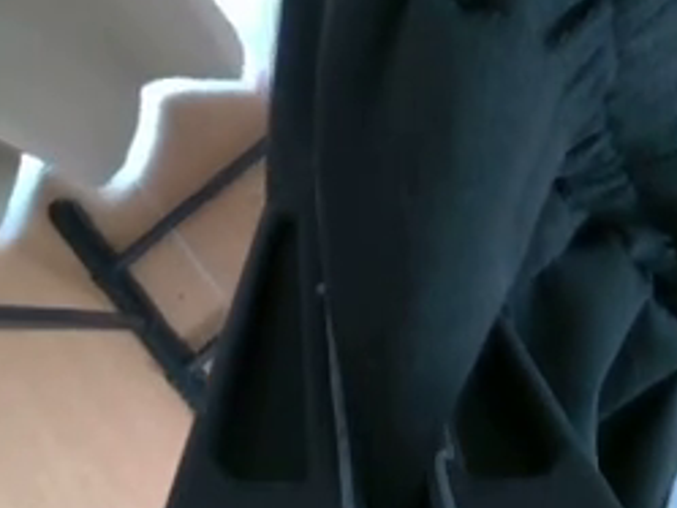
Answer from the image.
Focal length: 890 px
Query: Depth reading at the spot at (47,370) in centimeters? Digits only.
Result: 120.4
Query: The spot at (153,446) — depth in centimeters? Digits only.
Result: 117.4
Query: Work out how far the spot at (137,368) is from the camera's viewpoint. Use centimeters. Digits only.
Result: 118.7
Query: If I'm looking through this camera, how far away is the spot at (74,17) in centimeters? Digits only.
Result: 92.2
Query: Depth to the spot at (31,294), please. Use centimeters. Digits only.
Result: 119.9
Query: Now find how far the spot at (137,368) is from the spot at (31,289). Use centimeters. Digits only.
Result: 18.4
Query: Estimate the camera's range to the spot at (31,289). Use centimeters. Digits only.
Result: 119.9
